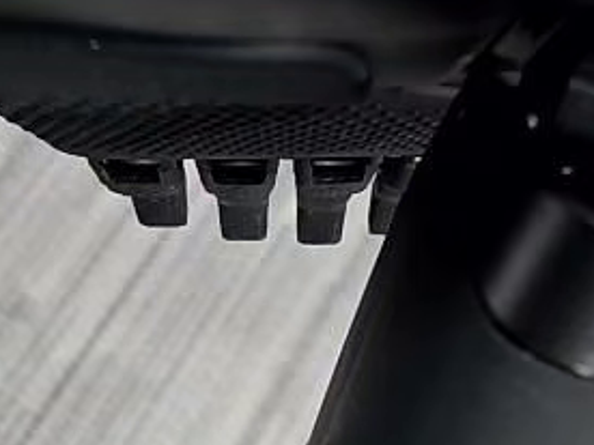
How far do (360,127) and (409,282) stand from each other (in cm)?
2.8

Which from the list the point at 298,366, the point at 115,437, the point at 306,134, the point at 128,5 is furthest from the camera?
the point at 298,366

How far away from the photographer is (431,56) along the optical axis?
0.204 feet

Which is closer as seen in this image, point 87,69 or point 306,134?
point 87,69

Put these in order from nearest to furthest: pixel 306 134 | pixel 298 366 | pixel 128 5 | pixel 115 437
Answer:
pixel 128 5 → pixel 306 134 → pixel 115 437 → pixel 298 366

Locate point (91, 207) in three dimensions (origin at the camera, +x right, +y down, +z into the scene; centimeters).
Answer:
(-19.0, -1.3, 60.2)

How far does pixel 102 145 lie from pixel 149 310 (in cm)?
56.6

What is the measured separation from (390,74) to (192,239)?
0.627 m

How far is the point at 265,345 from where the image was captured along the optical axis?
757 millimetres

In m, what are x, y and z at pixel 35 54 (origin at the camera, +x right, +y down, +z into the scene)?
(-0.024, -0.015, 0.063)

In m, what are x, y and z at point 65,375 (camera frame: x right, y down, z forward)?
(-0.215, 0.142, 0.592)

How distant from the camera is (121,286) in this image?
628 mm

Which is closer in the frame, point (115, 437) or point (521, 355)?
point (521, 355)

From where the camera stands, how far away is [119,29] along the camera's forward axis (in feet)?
0.189

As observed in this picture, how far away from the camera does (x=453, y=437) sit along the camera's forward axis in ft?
0.231

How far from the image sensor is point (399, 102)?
0.276 feet

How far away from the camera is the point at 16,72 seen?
6.6cm

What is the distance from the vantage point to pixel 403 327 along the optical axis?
0.246ft

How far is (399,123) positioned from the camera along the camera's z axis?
93 millimetres

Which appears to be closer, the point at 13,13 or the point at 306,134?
the point at 13,13

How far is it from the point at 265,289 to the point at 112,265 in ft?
0.641

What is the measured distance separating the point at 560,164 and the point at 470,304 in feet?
0.053

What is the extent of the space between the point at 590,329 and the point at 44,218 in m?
0.569
